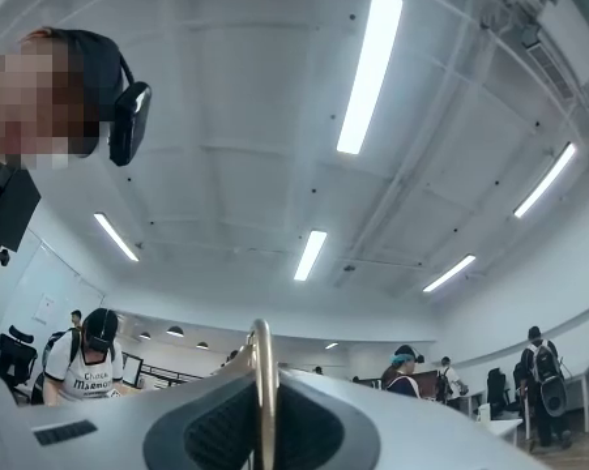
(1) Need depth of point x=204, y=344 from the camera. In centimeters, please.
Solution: 502.0 centimeters
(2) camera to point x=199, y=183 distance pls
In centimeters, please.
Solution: 285.5 centimeters
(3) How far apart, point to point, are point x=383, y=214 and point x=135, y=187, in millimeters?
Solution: 4067 millimeters
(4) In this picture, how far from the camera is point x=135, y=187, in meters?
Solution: 2.750 meters
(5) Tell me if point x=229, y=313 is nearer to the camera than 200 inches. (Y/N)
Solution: Y
